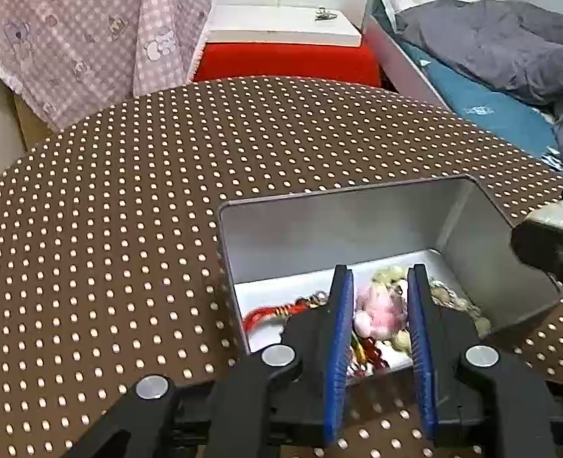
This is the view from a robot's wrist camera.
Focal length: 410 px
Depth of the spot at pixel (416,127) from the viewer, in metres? Roughly 0.367 m.
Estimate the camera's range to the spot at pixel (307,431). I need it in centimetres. Roughly 6.7 cm.
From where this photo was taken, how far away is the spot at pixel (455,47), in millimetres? Roughly 1148 mm.
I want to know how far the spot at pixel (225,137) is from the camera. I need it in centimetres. Roughly 33.4 cm.
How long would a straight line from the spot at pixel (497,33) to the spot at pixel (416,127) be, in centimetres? Roughly 113.8 cm.
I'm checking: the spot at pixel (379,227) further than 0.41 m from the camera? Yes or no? No.
